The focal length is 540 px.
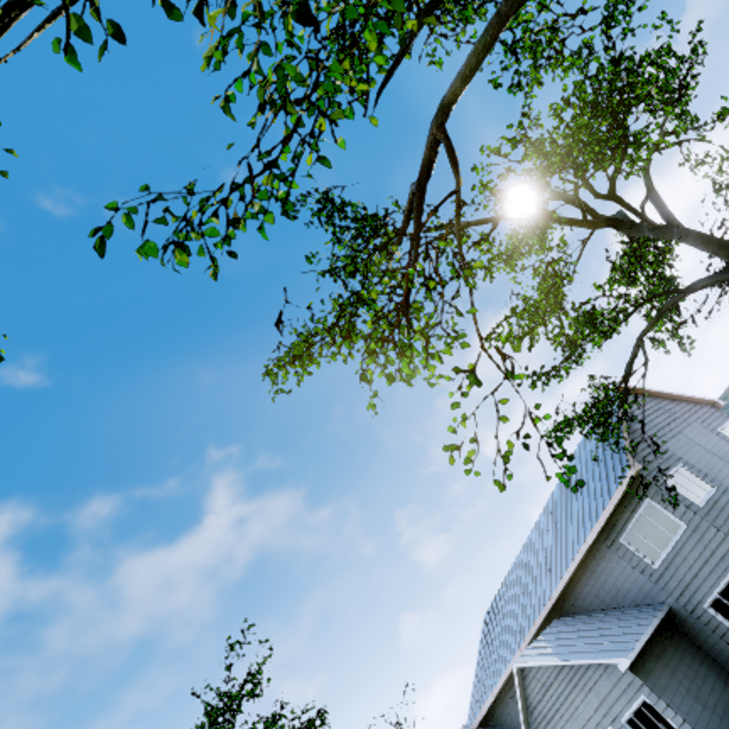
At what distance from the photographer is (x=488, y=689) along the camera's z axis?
22713 mm

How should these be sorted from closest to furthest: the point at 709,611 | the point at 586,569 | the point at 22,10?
the point at 22,10
the point at 709,611
the point at 586,569

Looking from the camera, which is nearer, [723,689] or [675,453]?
[723,689]

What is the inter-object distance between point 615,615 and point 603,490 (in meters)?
4.15

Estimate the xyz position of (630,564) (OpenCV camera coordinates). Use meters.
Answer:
(9.06, 6.74, 17.32)

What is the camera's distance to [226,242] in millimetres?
7709

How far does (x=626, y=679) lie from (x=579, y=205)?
13610mm

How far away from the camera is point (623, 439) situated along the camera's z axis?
16.6 m

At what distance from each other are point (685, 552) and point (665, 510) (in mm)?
1383

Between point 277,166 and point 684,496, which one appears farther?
point 684,496

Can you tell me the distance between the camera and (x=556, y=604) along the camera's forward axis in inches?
779

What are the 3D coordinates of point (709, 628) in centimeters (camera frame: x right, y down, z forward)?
(1078, 820, 1565)

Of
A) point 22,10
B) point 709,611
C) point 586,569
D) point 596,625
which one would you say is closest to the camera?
point 22,10

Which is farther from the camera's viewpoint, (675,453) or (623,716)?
(675,453)

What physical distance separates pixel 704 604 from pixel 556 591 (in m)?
4.94

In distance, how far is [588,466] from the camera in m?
20.8

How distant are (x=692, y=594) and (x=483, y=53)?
16.6 m

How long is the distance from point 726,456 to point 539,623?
31.6 feet

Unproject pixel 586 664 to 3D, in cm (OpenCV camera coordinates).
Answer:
(683, 910, 1582)

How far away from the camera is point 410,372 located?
1088cm

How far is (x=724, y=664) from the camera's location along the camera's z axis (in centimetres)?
1546

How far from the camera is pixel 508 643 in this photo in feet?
73.4

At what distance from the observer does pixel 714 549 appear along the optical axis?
15.2 metres
